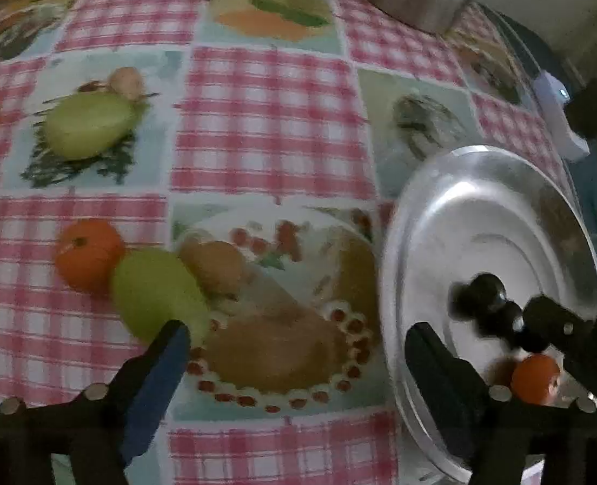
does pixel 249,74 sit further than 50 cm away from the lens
nope
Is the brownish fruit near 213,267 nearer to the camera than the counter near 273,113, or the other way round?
Between the brownish fruit near 213,267 and the counter near 273,113, the nearer to the camera turns out to be the brownish fruit.
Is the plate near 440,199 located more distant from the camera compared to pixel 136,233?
yep
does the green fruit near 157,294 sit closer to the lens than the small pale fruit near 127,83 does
yep
